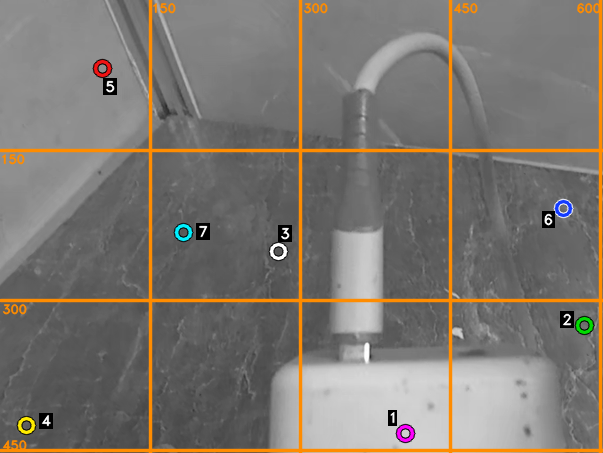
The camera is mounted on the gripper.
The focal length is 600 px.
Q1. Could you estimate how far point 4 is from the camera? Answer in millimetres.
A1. 459 millimeters

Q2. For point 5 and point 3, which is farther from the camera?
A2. point 5

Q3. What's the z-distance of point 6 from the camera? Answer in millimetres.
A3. 470 millimeters

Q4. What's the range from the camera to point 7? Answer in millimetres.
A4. 560 millimeters

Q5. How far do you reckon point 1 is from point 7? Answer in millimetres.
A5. 493 millimeters

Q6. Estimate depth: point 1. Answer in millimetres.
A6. 80 millimeters

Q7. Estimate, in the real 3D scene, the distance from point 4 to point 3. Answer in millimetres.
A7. 202 millimeters

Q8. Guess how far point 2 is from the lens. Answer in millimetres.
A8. 392 millimeters

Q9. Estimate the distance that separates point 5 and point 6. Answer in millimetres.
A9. 477 millimeters

